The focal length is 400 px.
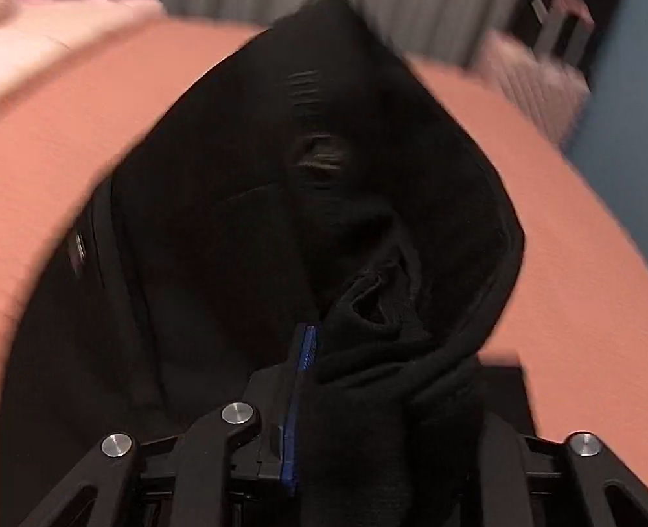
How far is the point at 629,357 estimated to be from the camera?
382 millimetres

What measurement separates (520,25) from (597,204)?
92.8 centimetres

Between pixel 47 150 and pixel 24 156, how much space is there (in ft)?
0.113

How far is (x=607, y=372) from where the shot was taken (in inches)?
14.04

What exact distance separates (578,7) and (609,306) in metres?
1.256

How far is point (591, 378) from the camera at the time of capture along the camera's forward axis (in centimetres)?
34.8

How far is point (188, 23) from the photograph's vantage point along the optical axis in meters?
1.051

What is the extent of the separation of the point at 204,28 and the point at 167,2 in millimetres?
565

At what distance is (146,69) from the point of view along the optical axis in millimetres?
693

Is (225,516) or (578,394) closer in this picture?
(225,516)

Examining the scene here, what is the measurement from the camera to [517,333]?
37.8 cm

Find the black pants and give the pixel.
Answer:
[285,203]

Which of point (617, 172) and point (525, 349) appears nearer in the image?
point (525, 349)

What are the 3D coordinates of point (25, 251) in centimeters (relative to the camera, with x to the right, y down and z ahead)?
(-28.8, -0.6, 30.8)

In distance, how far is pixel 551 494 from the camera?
63 mm

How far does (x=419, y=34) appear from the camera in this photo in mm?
1438

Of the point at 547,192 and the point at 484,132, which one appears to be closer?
the point at 547,192

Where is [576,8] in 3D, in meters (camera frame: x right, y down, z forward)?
(0.901, -0.916, 1.018)
